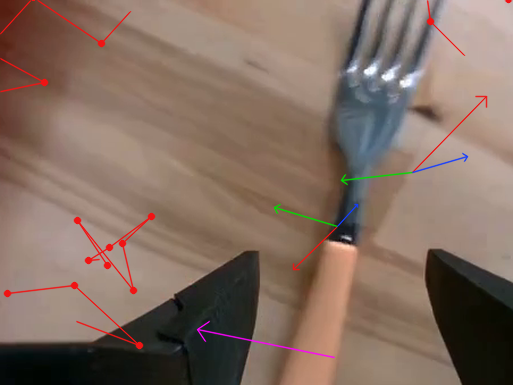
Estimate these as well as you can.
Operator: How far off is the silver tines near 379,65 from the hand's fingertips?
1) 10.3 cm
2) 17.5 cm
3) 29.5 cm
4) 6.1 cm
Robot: 4
